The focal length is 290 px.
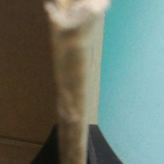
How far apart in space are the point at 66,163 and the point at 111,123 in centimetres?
15.5

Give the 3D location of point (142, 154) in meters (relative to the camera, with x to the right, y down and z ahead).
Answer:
(0.045, 0.054, 0.226)

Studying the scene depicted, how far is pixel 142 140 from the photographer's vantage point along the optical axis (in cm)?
23.2

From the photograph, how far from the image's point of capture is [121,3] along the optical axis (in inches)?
12.56

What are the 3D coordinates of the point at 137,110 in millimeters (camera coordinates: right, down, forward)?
(46, 23, 246)

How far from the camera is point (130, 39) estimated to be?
289mm

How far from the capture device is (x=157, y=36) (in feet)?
0.943

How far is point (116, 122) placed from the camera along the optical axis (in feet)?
0.794

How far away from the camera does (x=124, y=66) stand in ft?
0.893

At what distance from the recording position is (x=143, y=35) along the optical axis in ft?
0.952

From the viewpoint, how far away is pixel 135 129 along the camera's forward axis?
9.34 inches

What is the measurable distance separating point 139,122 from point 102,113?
0.031m

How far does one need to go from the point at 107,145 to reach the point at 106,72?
17.3 cm

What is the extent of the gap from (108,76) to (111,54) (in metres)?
0.026

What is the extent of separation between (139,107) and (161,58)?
2.21 inches

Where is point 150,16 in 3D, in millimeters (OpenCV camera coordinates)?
(71, -68, 303)

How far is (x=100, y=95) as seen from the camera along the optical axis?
0.257 m

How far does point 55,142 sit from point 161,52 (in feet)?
0.657
